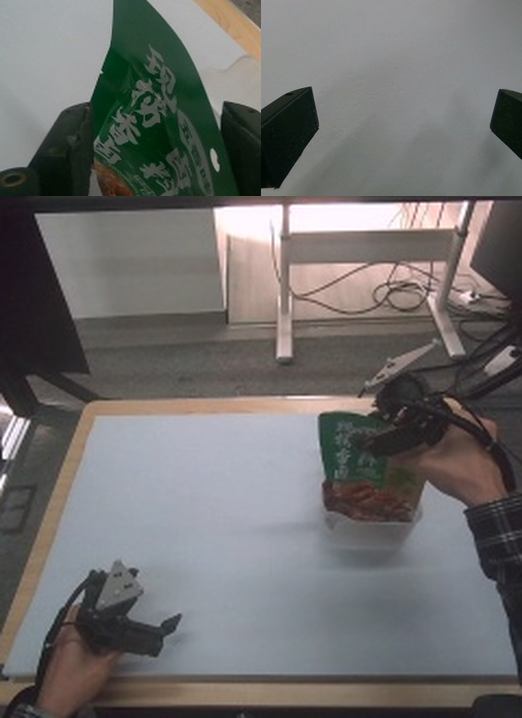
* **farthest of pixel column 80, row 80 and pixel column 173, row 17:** Pixel column 173, row 17
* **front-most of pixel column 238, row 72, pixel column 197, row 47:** Pixel column 238, row 72
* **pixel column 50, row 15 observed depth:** 37 centimeters
